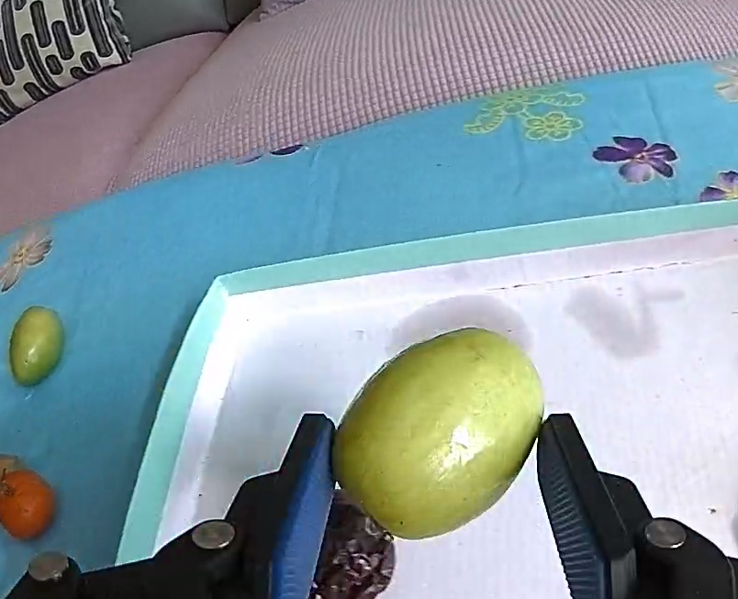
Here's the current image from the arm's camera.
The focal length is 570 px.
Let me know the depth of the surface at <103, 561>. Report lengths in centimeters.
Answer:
~20.9 cm
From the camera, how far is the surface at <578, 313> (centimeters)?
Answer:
~21.9 cm
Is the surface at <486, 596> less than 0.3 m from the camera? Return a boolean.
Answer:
True
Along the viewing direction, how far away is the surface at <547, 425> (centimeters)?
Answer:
~10.5 cm
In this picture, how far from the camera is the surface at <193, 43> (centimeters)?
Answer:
~83.9 cm
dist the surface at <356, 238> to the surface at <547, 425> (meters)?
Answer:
~0.207 m
